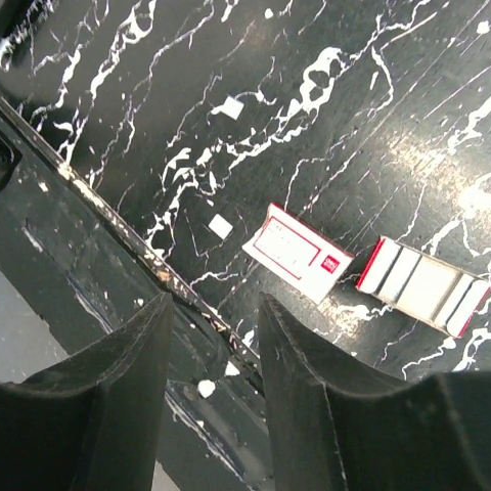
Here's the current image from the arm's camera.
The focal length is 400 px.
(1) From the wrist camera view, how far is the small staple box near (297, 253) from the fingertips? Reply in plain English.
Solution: The small staple box near (297, 253) sits 5.5 in from the gripper's fingertips.
